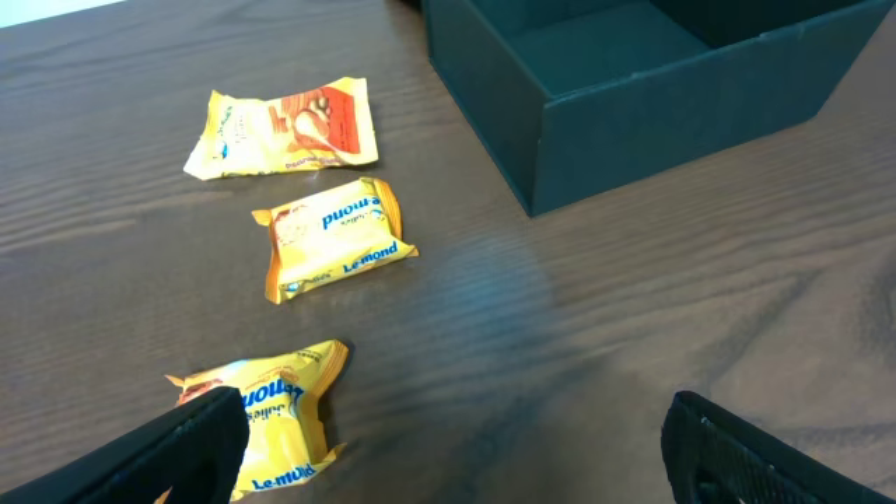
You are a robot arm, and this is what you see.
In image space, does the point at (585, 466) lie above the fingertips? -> No.
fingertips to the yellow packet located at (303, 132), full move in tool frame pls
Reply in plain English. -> Move 0.091m left, 0.016m up and 0.214m forward.
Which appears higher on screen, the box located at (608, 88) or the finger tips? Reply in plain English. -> The box located at (608, 88) is higher in the photo.
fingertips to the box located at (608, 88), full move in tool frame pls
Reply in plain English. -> Move 0.071m right, 0.049m up and 0.144m forward.
